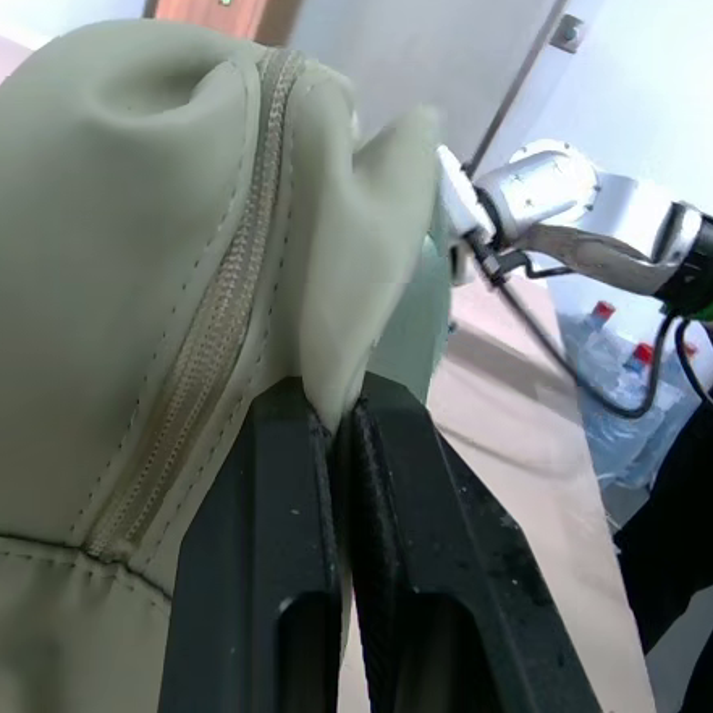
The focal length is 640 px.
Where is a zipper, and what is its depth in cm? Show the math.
Position in the image: (204, 367)
Edges: (123, 556), (303, 61)
Span in pixels = √((303 - 123)² + (556 - 61)²) = 527 px
Actual span ≈ 8.6 cm
Distance = focal length × actual span / span in pixels = 640 × 8.6 / 527 = 10.4 cm
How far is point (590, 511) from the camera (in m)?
0.335
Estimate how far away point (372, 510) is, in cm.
6.6
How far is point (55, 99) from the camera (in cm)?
9.1
